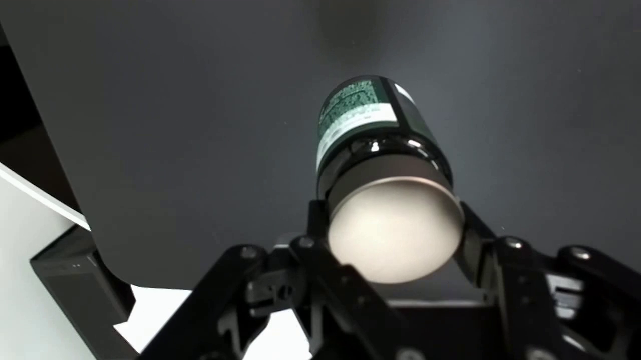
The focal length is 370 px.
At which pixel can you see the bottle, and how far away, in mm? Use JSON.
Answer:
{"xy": [357, 117], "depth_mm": 180}

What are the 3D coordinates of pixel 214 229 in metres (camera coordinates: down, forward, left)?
(0.064, 0.494, 0.145)

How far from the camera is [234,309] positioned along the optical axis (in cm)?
9.5

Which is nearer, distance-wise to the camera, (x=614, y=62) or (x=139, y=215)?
(x=614, y=62)

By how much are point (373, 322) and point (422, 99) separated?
1.094 feet

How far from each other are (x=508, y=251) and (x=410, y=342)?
0.06 meters

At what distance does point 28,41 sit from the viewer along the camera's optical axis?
402mm

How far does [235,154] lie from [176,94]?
0.09 meters

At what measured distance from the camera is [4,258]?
3.086 ft

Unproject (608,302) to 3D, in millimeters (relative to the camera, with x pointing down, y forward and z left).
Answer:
(35, 106, -83)

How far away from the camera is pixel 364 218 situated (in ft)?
0.48

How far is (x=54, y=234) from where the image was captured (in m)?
1.07

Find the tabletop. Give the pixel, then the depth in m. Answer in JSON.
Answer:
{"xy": [210, 125], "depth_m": 0.422}

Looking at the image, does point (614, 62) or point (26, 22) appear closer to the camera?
point (614, 62)

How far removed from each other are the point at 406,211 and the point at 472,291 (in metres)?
0.40

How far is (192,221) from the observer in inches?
19.41

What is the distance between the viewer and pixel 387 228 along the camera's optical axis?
0.488 ft

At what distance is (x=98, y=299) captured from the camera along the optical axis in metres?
1.01

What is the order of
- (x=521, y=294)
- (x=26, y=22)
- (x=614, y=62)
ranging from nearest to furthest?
1. (x=521, y=294)
2. (x=614, y=62)
3. (x=26, y=22)
